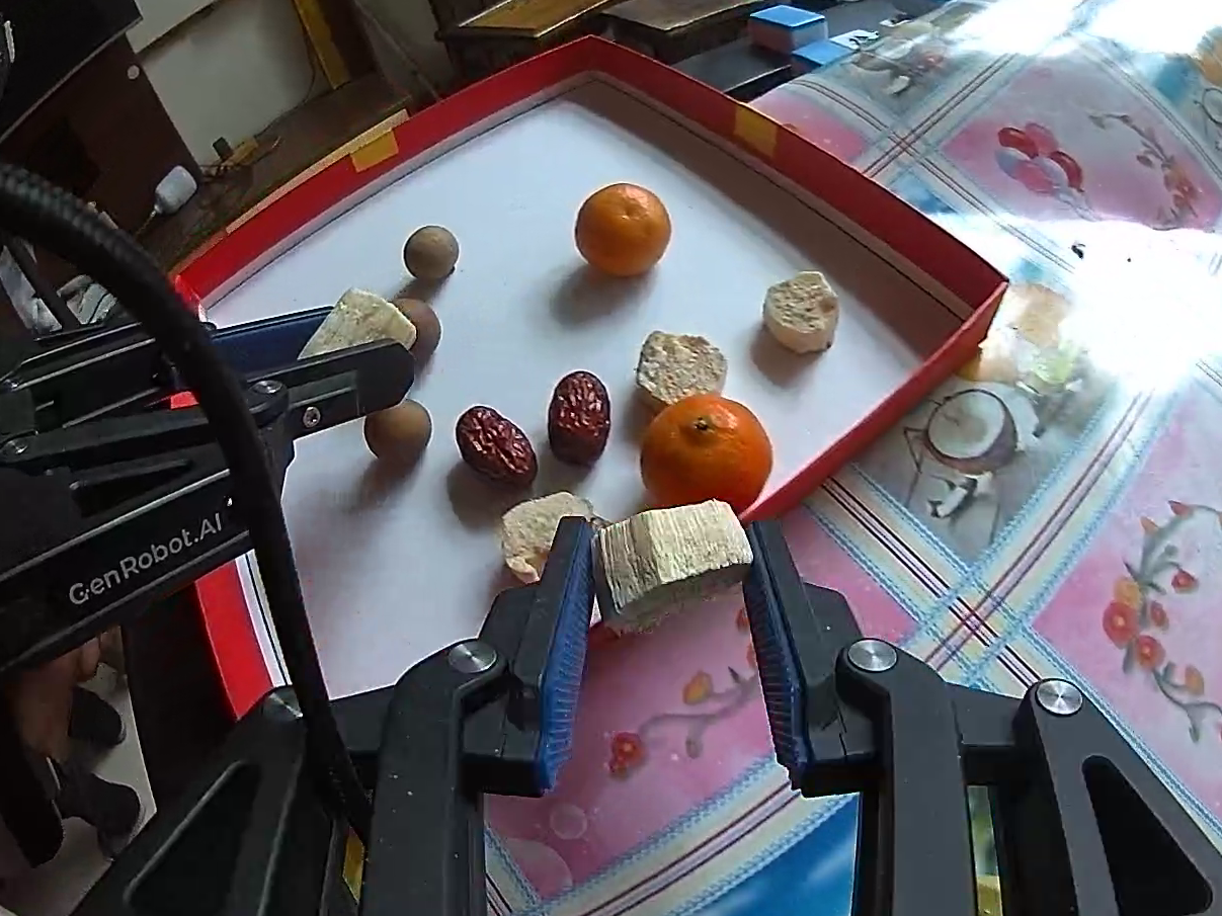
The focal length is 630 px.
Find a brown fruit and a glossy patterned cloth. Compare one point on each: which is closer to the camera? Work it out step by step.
Brown fruit: pixel (577, 418), depth ≈ 17.7 cm
Glossy patterned cloth: pixel (1185, 491), depth ≈ 14.9 cm
Compare the depths: 14.9 < 17.7
Answer: glossy patterned cloth
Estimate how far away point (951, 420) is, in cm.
18.4
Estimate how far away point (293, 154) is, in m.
1.390
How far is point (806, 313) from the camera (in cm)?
19.2
